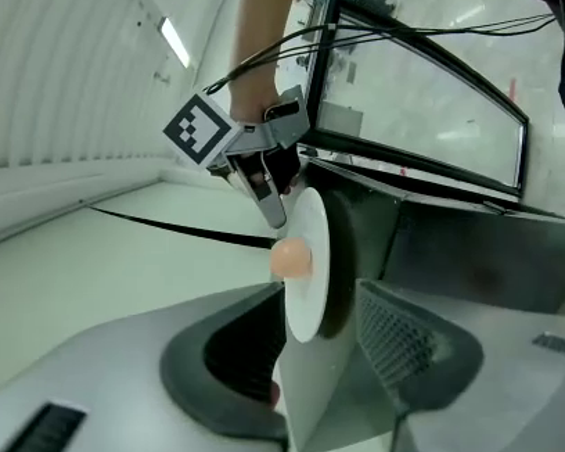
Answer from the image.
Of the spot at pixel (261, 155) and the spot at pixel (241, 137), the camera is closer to the spot at pixel (241, 137).
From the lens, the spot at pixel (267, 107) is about 9.2 in away.
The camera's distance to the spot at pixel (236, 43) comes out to 7.4 in.
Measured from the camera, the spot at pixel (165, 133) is 8.4 in away.
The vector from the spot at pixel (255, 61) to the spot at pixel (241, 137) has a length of 3.6 in.
